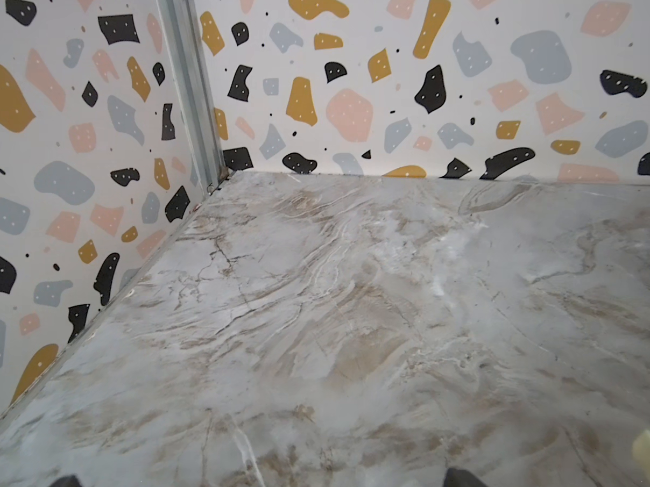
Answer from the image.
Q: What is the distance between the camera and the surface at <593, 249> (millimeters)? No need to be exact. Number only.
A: 339
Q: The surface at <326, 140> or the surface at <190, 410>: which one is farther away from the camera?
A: surface at <326, 140>
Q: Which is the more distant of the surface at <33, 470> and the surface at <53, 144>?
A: surface at <53, 144>
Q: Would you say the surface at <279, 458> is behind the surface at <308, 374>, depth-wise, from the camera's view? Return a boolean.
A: false
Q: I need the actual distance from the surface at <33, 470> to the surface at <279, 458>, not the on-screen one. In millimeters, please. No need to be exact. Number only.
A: 148
